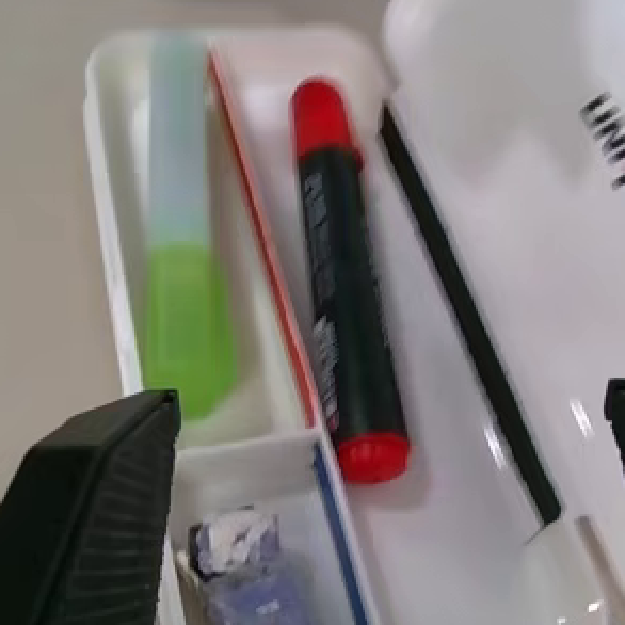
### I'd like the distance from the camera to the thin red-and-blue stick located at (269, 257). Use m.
0.214m

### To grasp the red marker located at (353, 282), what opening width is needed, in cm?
1.7cm

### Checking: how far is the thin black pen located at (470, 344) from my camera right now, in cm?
21.7cm

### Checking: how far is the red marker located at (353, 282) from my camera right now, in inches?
8.3in

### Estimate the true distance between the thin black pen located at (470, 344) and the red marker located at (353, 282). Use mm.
35mm

